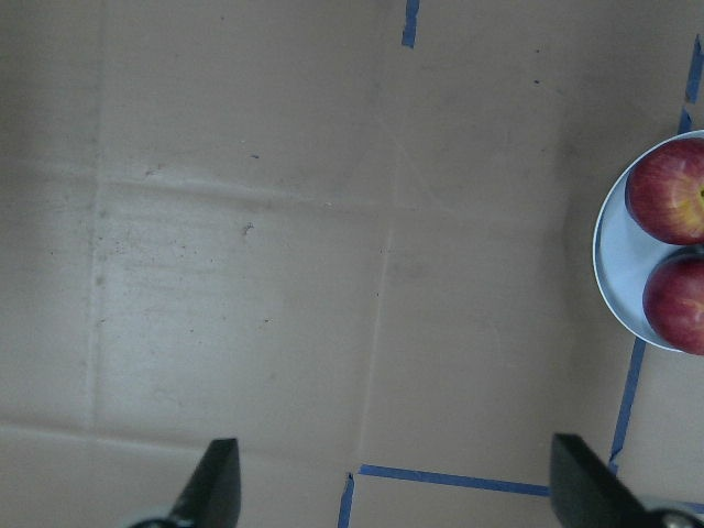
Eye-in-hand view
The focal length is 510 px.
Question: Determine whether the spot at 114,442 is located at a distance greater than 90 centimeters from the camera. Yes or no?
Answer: No

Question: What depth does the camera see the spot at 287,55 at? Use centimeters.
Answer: ~41.5 centimeters

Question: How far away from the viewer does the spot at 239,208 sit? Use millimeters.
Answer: ~433 millimeters

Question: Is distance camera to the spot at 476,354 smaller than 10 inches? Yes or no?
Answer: No

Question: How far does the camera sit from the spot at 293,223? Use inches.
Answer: ~17.1 inches

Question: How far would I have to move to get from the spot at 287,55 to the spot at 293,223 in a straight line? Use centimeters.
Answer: ~13.6 centimeters

